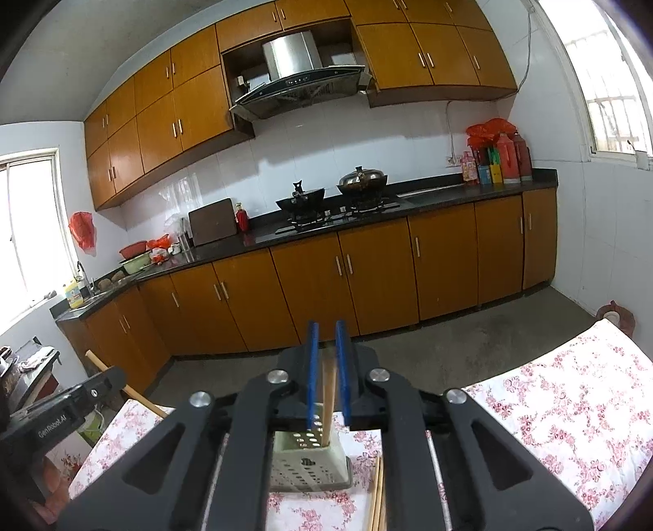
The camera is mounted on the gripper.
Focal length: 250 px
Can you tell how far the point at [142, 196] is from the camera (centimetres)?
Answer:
185.9 centimetres, roughly.
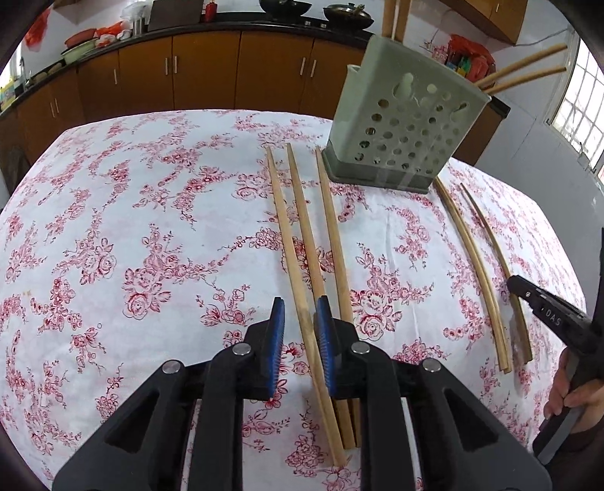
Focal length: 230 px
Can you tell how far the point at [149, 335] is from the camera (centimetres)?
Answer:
10.6 centimetres, roughly.
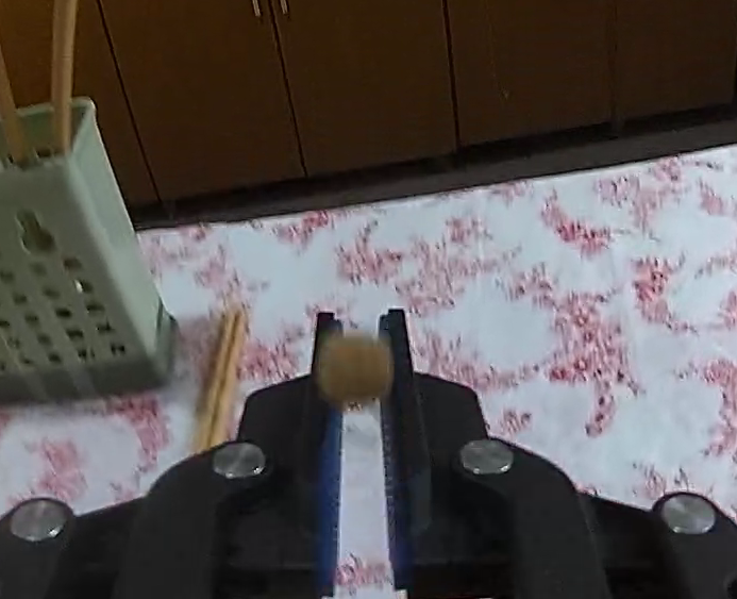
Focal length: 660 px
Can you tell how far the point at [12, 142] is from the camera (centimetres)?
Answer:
22.5 centimetres, roughly.
